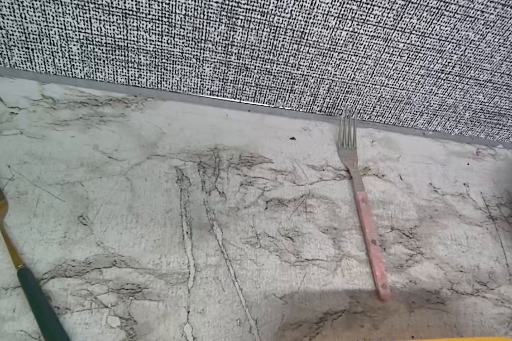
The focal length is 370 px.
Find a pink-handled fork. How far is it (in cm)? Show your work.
Position in the image: (348, 126)
Edge pixels: (342, 117), (380, 299)
Size in the image = √((380 − 342)² + (299 − 117)²) = 186 px
Real size ≈ 21.1 cm
Depth = focal length × real size ÷ size in the image = 370 × 21.1 ÷ 186 = 42.0 cm
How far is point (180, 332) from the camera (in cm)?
31.8
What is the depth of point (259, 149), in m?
0.418
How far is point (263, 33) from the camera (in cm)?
40.1
